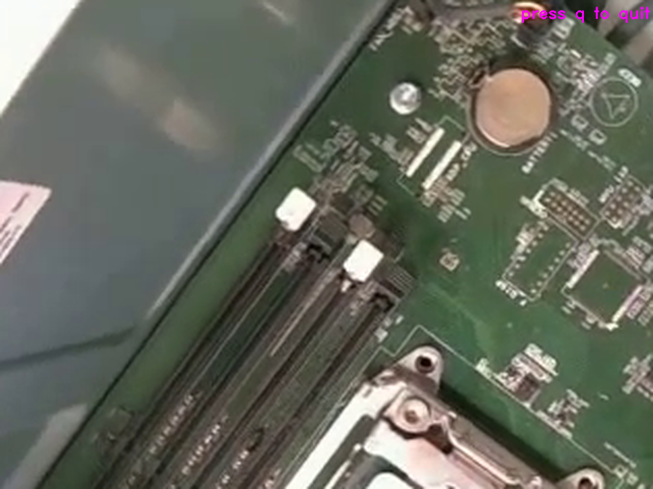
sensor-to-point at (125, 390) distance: 23 cm
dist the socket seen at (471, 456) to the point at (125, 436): 9 cm
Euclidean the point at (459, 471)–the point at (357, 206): 8 cm
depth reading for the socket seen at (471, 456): 21 cm
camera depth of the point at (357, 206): 22 cm
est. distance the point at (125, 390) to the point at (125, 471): 2 cm
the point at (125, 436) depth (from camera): 23 cm
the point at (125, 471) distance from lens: 23 cm
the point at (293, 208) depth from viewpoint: 21 cm
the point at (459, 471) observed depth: 21 cm
